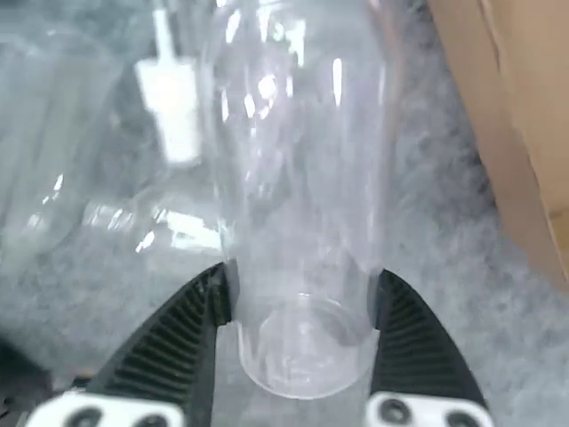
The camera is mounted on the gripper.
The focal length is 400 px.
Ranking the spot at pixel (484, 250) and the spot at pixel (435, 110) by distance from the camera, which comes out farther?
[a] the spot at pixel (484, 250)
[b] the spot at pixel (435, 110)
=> a
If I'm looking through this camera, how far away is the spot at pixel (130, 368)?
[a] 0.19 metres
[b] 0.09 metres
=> b
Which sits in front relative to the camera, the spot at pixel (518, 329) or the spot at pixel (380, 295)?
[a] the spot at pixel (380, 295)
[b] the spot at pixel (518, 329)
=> a
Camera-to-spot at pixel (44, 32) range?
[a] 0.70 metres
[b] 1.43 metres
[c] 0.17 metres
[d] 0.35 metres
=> c
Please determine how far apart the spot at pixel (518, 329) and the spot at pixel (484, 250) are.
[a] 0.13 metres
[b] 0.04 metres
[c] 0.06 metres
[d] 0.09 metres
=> c
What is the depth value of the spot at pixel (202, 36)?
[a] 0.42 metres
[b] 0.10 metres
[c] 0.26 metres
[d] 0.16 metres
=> d
